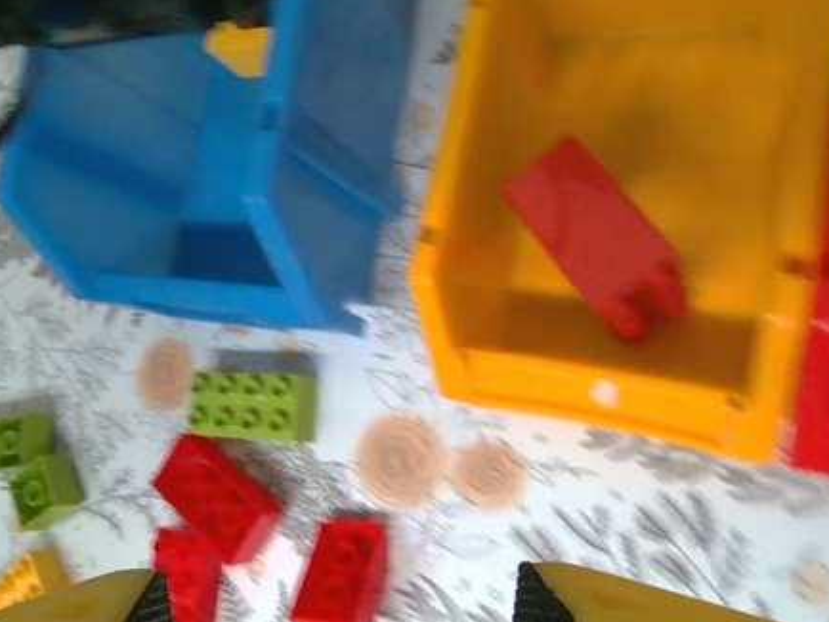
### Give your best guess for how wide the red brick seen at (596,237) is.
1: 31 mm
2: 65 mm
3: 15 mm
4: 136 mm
1

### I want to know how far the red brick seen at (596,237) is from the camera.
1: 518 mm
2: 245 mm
2

